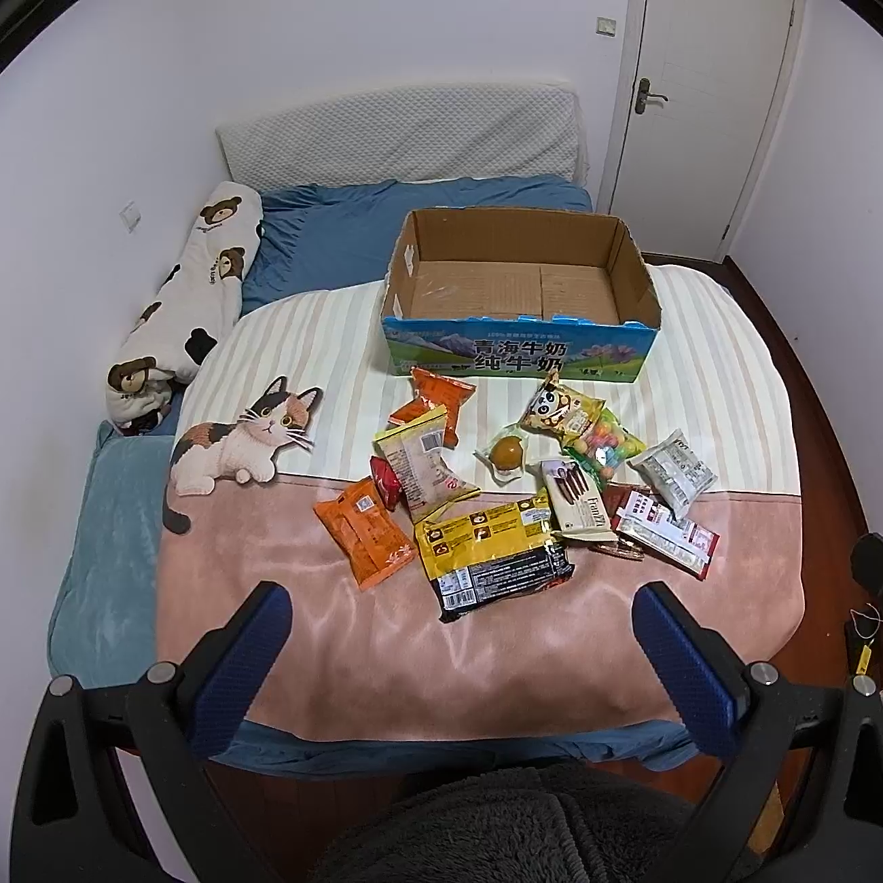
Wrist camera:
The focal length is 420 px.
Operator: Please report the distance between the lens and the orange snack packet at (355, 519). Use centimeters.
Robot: 42.8 cm
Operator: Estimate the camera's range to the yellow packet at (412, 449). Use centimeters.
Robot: 43.6 cm
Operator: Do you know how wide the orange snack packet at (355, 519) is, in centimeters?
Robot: 6.3 cm
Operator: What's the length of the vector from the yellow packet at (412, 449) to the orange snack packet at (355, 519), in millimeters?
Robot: 96 mm
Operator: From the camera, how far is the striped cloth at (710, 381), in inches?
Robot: 19.0 in
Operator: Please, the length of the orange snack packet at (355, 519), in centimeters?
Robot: 10.3 cm
